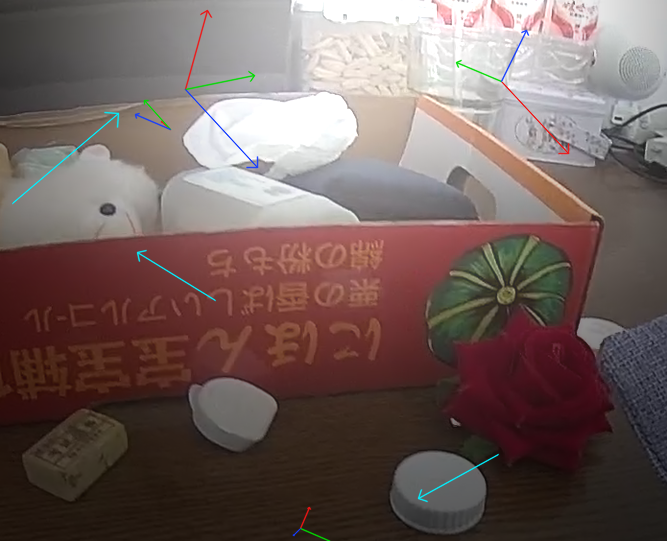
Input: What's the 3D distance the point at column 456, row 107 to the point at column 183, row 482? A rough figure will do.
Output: 42 centimeters
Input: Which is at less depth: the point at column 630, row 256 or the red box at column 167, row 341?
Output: the red box at column 167, row 341
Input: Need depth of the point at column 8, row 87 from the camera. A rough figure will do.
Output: 54 centimeters
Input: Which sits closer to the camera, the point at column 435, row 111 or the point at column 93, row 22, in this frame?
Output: the point at column 435, row 111
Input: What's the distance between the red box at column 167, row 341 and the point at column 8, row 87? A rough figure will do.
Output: 41 centimeters
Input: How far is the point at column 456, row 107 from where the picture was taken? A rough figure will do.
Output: 56 centimeters
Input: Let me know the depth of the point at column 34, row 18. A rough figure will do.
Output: 52 centimeters
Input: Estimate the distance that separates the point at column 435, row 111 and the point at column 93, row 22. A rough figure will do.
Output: 29 centimeters
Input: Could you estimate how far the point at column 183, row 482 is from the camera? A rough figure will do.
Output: 22 centimeters
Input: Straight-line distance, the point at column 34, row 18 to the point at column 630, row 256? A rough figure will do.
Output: 48 centimeters
